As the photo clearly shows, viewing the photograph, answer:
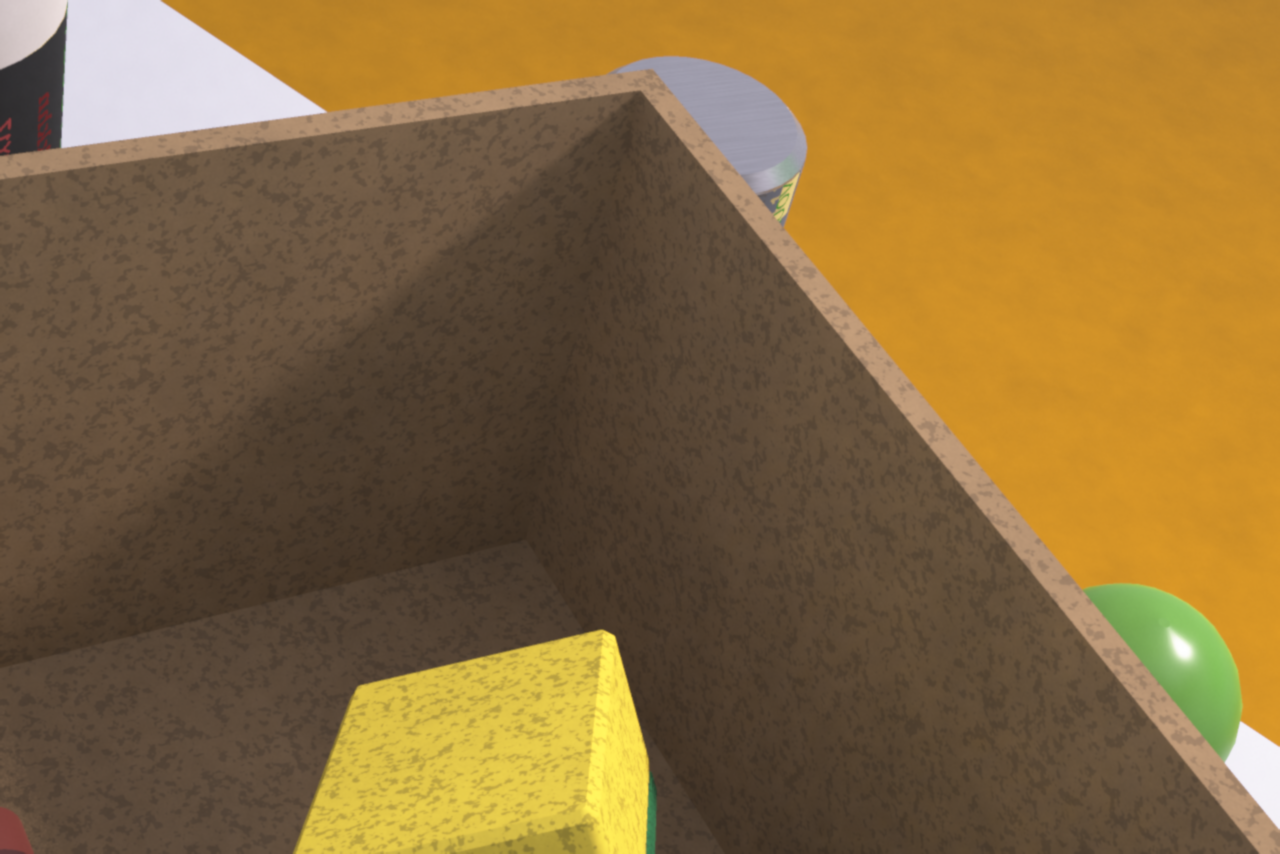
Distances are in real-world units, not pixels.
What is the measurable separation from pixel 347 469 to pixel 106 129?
233 millimetres

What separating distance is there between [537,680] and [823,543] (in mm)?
100

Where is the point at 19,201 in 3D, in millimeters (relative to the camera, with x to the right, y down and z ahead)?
(-138, -50, 496)

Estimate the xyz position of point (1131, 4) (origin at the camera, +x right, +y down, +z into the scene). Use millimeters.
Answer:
(625, -537, 2832)

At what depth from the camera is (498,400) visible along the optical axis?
62.6 centimetres

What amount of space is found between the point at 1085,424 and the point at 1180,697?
63.55 inches

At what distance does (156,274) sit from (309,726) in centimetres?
14.4

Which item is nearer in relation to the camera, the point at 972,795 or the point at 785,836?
the point at 972,795

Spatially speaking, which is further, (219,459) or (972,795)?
(219,459)

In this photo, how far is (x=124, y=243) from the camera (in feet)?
1.704

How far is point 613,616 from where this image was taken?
63.8cm

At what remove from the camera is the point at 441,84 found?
238.3 centimetres

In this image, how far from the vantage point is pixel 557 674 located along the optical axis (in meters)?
0.464

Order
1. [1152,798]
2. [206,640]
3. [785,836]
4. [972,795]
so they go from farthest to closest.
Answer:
1. [206,640]
2. [785,836]
3. [972,795]
4. [1152,798]

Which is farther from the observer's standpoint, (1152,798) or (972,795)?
(972,795)

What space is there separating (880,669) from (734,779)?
0.282ft

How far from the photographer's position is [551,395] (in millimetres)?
636

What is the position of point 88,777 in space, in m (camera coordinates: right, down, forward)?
(-0.144, 0.092, 0.582)

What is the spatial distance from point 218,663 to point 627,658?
115 mm

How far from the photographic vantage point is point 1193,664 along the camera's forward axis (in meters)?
0.612

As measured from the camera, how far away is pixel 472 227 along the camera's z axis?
1.879 ft

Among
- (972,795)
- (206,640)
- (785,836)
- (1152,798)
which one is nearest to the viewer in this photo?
(1152,798)

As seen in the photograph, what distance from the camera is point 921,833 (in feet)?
1.714
